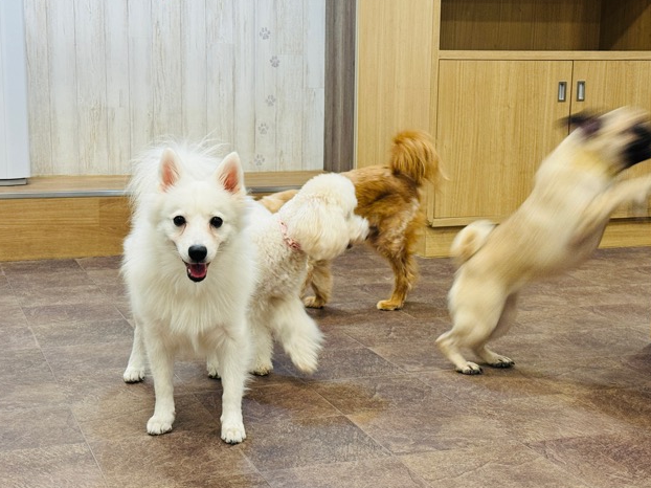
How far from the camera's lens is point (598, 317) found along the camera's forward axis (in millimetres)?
3622

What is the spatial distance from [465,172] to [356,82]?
40.5 inches

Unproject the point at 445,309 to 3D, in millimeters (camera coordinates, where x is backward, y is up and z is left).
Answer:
(-3754, -273, -501)

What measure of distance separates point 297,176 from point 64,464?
11.6 feet

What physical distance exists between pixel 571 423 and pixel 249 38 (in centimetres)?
374

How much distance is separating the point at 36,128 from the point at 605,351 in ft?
11.6

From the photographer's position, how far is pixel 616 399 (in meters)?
2.67

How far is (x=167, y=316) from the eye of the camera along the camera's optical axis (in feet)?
7.62

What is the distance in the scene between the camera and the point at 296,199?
287 cm

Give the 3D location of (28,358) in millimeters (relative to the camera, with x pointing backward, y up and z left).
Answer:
(-2997, -382, 990)

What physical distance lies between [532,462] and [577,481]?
0.13 m

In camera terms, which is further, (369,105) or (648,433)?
(369,105)

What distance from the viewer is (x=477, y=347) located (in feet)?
9.54

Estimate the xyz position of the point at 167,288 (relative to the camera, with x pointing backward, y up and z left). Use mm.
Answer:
(-2310, -114, 405)

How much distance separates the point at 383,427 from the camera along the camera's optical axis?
243 centimetres

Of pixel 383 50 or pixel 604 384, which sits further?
pixel 383 50

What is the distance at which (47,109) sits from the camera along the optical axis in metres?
5.25

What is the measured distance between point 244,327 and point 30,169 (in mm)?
3256

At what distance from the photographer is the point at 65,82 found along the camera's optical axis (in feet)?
17.2

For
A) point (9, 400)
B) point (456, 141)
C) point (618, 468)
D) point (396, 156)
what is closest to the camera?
point (618, 468)

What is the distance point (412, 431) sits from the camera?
7.88 feet

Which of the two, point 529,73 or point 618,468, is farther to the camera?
point 529,73

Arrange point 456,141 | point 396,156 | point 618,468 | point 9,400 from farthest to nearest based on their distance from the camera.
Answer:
1. point 456,141
2. point 396,156
3. point 9,400
4. point 618,468
